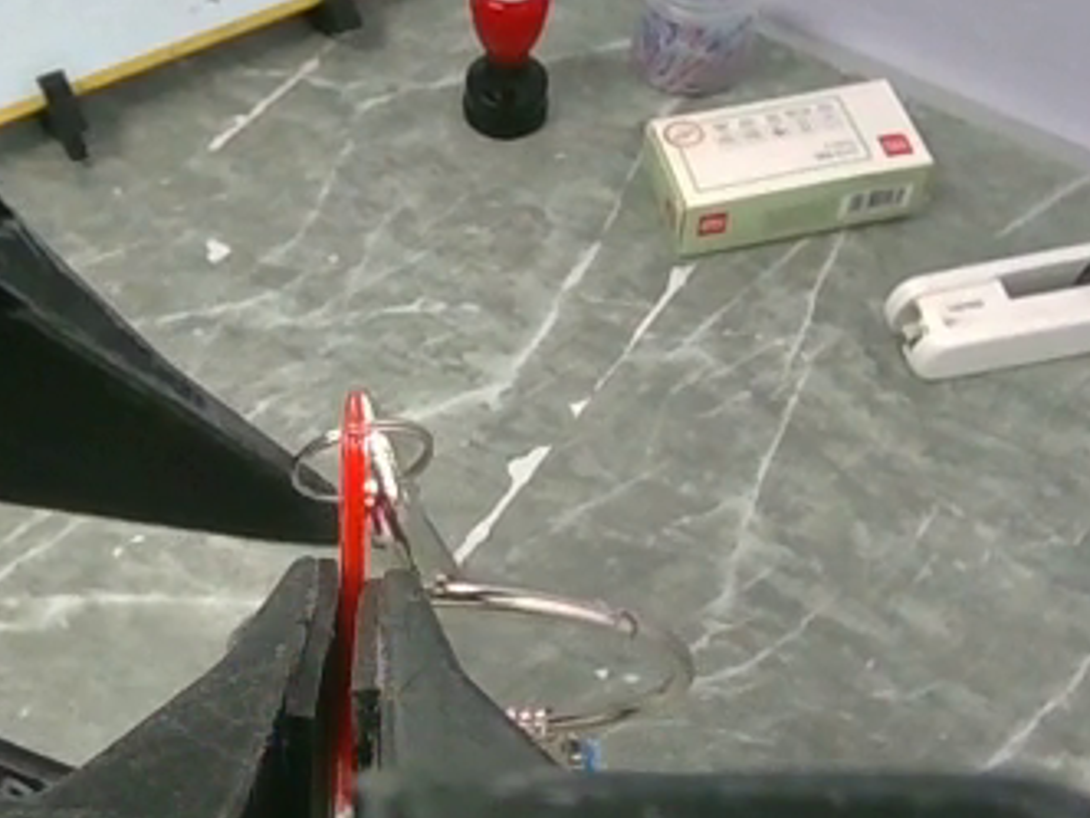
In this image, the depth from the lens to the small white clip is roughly 0.520 m.
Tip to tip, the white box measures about 0.115 m.
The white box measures 0.061 m across.
